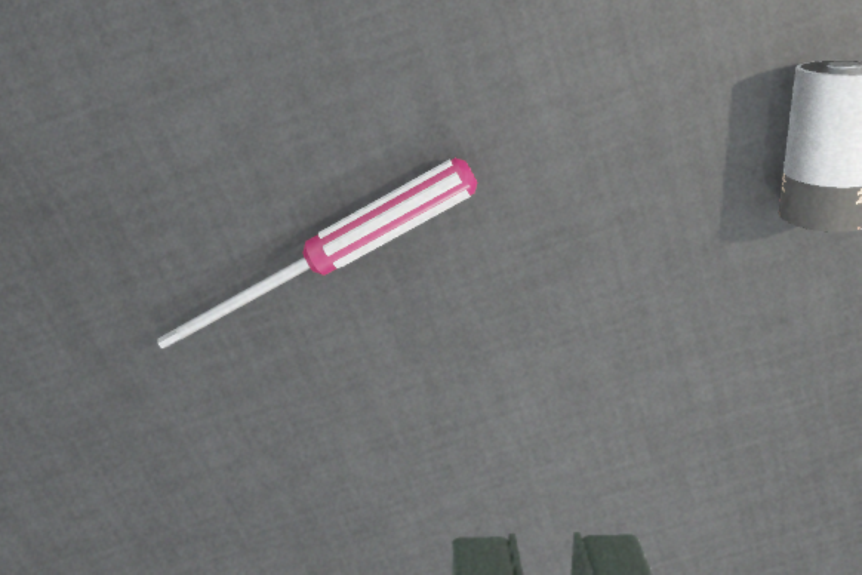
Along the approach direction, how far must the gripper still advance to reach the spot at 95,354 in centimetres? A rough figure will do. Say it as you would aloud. Twenty-two centimetres.
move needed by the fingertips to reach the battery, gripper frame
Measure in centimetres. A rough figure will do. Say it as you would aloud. Right fourteen centimetres, then up two centimetres, then forward nineteen centimetres.
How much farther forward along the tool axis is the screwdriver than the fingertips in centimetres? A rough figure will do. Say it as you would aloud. Twenty centimetres.
